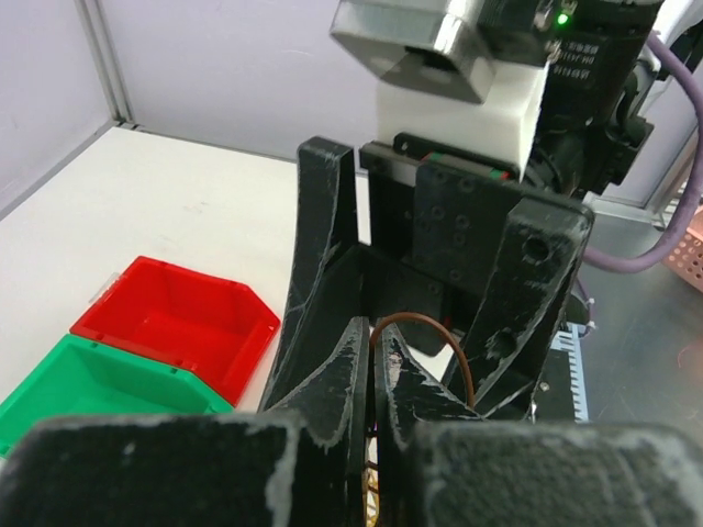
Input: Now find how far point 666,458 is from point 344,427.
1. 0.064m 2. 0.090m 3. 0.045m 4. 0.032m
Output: 3
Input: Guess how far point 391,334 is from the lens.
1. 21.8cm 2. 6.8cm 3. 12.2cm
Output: 3
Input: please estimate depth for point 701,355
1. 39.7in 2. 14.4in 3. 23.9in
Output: 3
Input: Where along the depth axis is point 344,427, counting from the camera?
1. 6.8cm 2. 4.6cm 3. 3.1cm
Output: 1
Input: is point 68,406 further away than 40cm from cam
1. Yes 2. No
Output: 1
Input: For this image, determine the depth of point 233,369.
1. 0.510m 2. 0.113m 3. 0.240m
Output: 1
